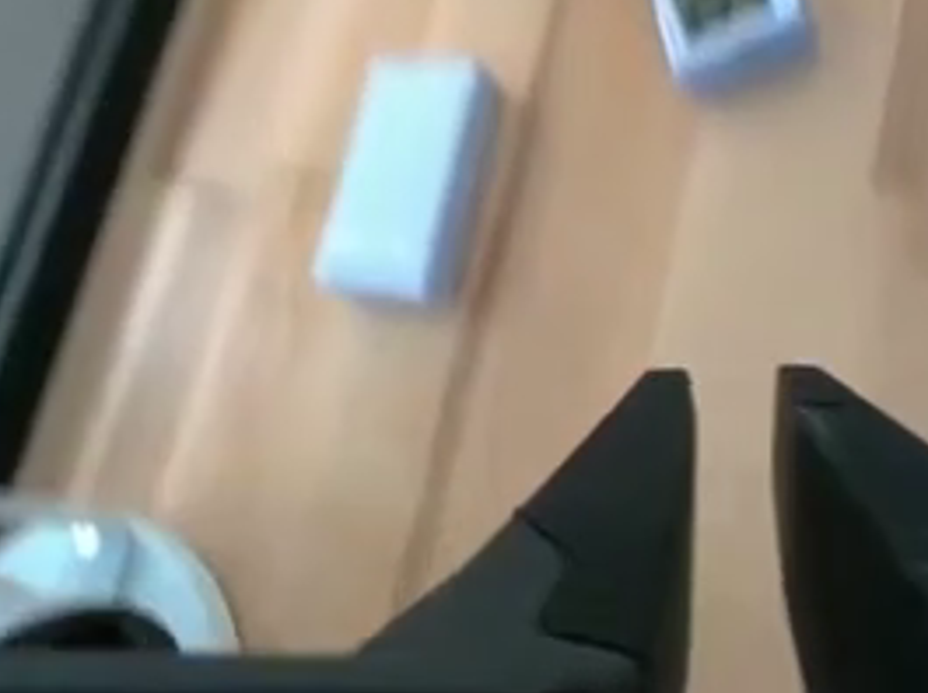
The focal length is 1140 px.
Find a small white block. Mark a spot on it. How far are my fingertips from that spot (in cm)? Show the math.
Where the fingertips would meet: pixel (738, 411), depth ~ 11.0 cm
Small white block: pixel (407, 187), depth ~ 29.5 cm
Forward = object depth - fingertip depth = 29.5 - 11.0 = 18.5 cm
Right of the fingertips ~ -6.9 cm
Down from the fingertips ~ -2.6 cm
Total distance = sqrt(forward**2 + right**2 + down**2) = sqrt(18.5**2 + (-6.9)**2 + (-2.6)**2) = 19.9 cm
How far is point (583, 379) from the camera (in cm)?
27.9
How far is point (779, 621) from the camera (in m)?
0.246
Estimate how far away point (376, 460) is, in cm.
29.5
